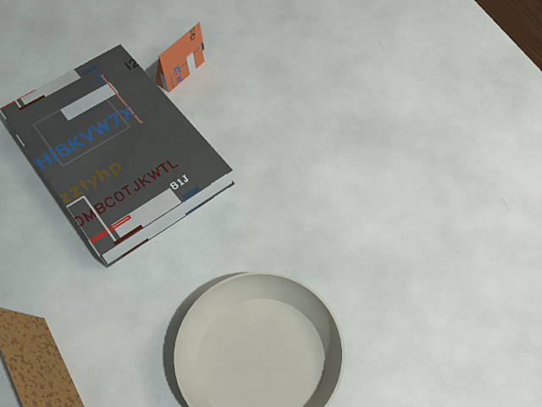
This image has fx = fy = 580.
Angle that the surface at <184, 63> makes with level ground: 90°
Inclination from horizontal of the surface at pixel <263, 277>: 72°
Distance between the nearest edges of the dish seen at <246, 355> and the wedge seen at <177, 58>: 222 millimeters
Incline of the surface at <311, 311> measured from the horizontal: 60°
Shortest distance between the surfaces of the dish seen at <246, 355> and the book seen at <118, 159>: 80 millimeters
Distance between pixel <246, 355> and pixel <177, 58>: 289 millimeters
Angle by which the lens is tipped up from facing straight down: 30°
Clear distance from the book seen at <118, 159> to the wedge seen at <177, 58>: 7 millimeters
